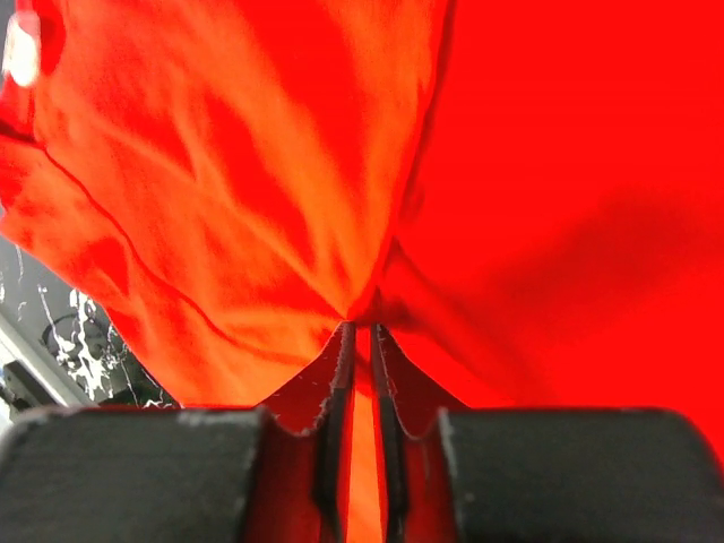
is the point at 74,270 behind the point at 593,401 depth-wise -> Yes.
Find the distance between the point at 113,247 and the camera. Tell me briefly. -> 21.7 centimeters.
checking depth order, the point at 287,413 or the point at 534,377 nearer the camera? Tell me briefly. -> The point at 287,413, I think.
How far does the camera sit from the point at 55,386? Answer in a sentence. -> I'd estimate 36.2 centimeters.
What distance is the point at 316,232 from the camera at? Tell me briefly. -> Roughly 15.0 centimeters from the viewpoint.
